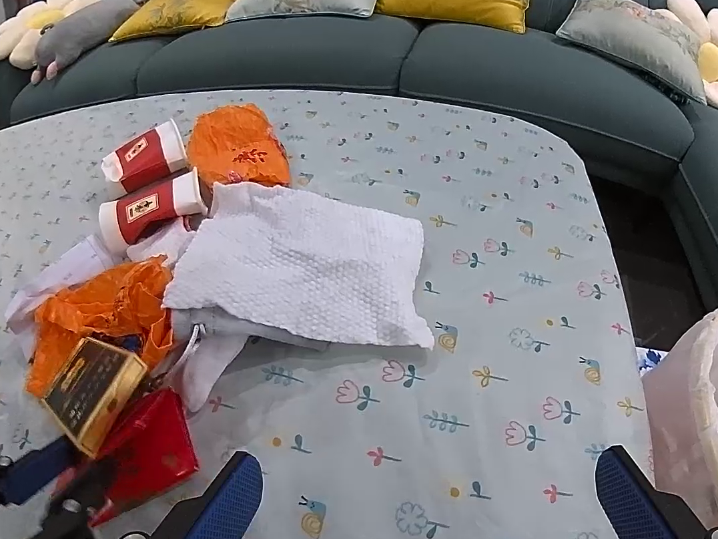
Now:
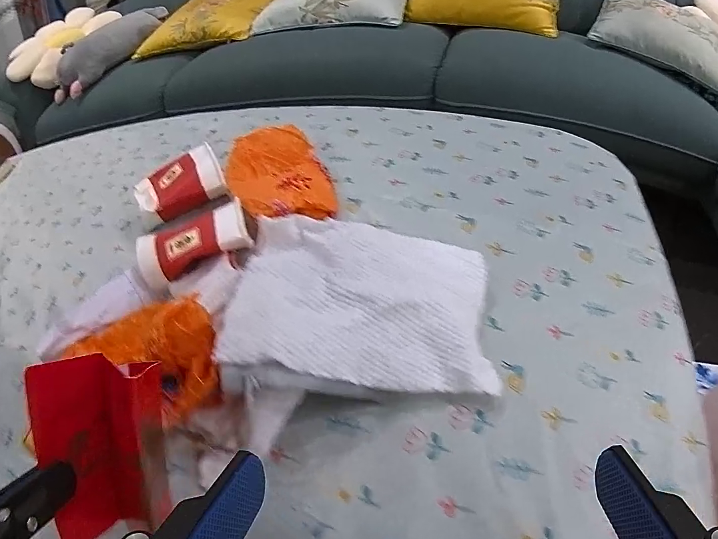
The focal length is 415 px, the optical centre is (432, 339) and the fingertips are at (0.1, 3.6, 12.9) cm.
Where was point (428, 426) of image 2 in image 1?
[360, 379]
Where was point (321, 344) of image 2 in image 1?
[264, 296]
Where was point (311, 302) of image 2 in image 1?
[256, 259]
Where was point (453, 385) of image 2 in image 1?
[387, 339]
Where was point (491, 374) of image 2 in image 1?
[425, 331]
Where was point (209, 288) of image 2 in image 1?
[164, 249]
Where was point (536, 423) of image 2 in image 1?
[466, 379]
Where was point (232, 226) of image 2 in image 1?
[188, 192]
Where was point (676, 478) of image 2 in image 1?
[611, 441]
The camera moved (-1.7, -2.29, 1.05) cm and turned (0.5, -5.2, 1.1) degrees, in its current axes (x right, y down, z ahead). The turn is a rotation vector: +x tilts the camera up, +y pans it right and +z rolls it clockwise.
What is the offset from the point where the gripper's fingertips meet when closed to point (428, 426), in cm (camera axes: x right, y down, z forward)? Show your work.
In image 1: (360, 379)
Lens distortion: small
Corrected for the turn = (360, 379) rotated by (-0.5, 5.2, -1.1) degrees = (399, 383)
Shift in y = 383 - 426 = -43 px
Pixels from centre = 383 - 339 = 44 px
Depth = (focal length · move down - pixels from centre · move ahead) / shift = (415 · (-2.29) - 44 · 1.05) / (-43) = (-950.35 - 46.2) / (-43) = -996.55 / (-43) = 23.2 cm
Right of the camera = (x - centre x) · depth / focal length = (428 - 432) · 23.2 / 415 = -0.2 cm
Down from the camera = (y - centre y) · depth / focal length = (426 - 339) · 23.2 / 415 = 4.9 cm
Offset = (right, down, depth) - fingertips = (-0.2, 4.9, 23.2) - (0.1, 3.6, 12.9) = (-0.3, 1.3, 10.3) cm
Would the fingertips close on that exact spot? no
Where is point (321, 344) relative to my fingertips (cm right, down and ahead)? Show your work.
In image 1: (264, 296)
Lens distortion: too large to triangulate
Estimated depth ≈ 21.1 cm
Right of the camera = (x - centre x) · depth / focal length = (321 - 432) · 21.1 / 415 = -5.6 cm
Down from the camera = (y - centre y) · depth / focal length = (344 - 339) · 21.1 / 415 = 0.3 cm
Offset = (right, down, depth) - fingertips = (-5.6, 0.3, 21.1) - (0.1, 3.6, 12.9) = (-5.7, -3.3, 8.2) cm
Would the fingertips close on that exact spot? no
